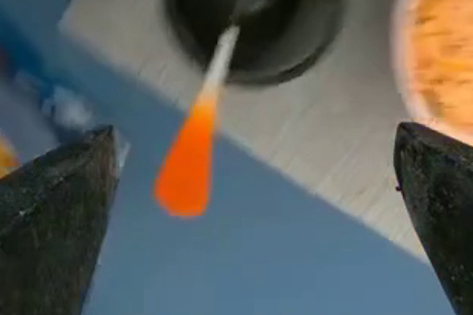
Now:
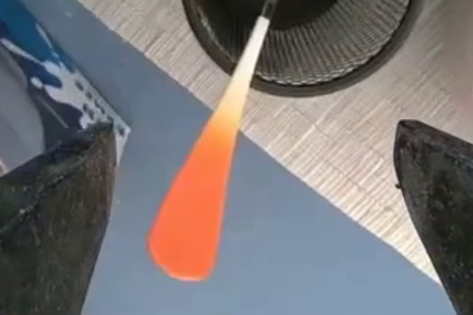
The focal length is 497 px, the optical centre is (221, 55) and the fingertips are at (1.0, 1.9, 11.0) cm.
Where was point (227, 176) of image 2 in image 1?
[210, 156]
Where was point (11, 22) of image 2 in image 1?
[23, 58]
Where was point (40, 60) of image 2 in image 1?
[51, 87]
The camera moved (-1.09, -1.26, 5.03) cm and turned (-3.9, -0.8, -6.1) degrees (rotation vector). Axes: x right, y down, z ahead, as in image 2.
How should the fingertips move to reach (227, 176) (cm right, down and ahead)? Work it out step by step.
Same point in image 1: (210, 156)
Lens distortion: small
Corrected for the turn = (210, 156) rotated by (3.9, 0.8, 6.1) degrees = (208, 120)
Shift in y = 120 - 176 = -56 px
Pixels from centre = 120 - 55 = 65 px
Depth = (focal length * move down - pixels from centre * move ahead) / shift = (497 * (-1.26) - 65 * 5.03) / (-56) = (-626.22 - 326.95) / (-56) = -953.17 / (-56) = 17.0 cm
Right of the camera = (x - centre x) * depth / focal length = (227 - 221) * 17.0 / 497 = 0.2 cm
Down from the camera = (y - centre y) * depth / focal length = (176 - 55) * 17.0 / 497 = 4.1 cm
From the fingertips = (right, down, depth) - fingertips = (0.2, 4.1, 17.0) - (1.0, 1.9, 11.0) = (-0.8, 2.2, 6.0) cm
Would the fingertips close on that exact spot? no
